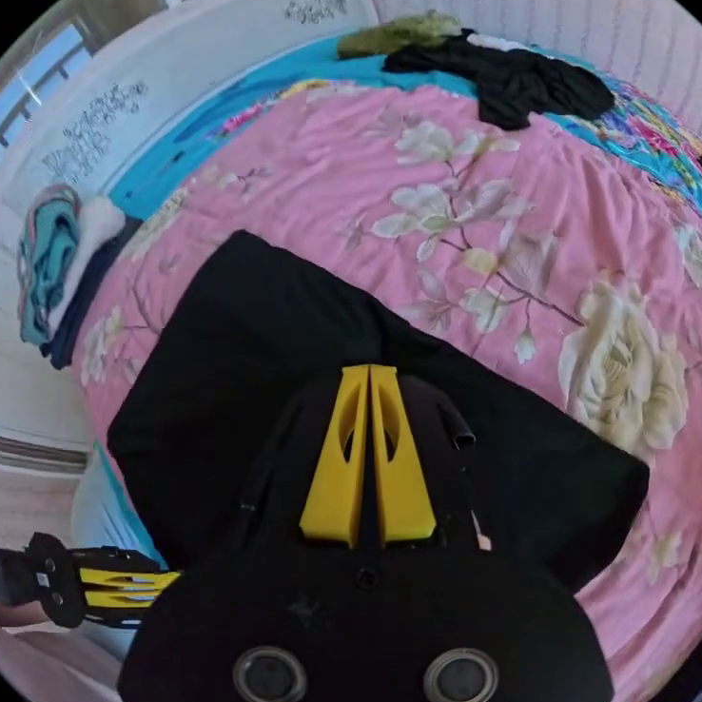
Question: Pixel <162, 346> — depth?
1) 0.484m
2) 0.888m
3) 0.144m
4) 0.264m
Answer: 4) 0.264m

Question: Pixel <415, 595> — depth?
1) 0.061m
2) 0.037m
Answer: 2) 0.037m

Question: Pixel <234, 229> — depth?
1) 0.538m
2) 0.315m
Answer: 2) 0.315m

Question: Pixel <193, 188> — depth?
1) 0.202m
2) 0.412m
Answer: 2) 0.412m

Question: Pixel <519, 302> — depth?
1) 0.205m
2) 0.097m
Answer: 1) 0.205m

Question: Pixel <245, 183> — depth?
1) 0.710m
2) 1.430m
3) 2.883m
4) 0.352m
Answer: 4) 0.352m

Question: How far into the scene is pixel <366, 294>, counting from the camera?
1) 0.119m
2) 0.166m
3) 0.234m
Answer: 3) 0.234m

Question: Work out how far pixel <193, 188> is from pixel <162, 346>.
1) 0.187m
2) 0.348m
Answer: 2) 0.348m

